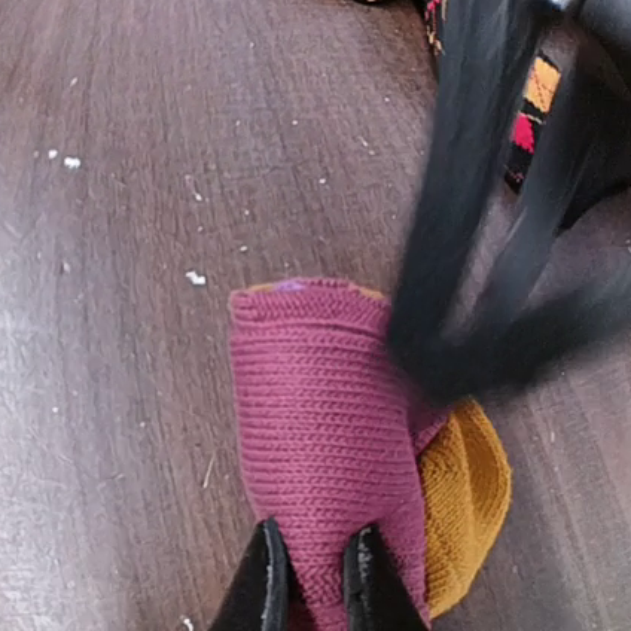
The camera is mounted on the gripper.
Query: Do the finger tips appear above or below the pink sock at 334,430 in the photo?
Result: below
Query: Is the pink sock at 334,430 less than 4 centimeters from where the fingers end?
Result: yep
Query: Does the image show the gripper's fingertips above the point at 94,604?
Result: yep
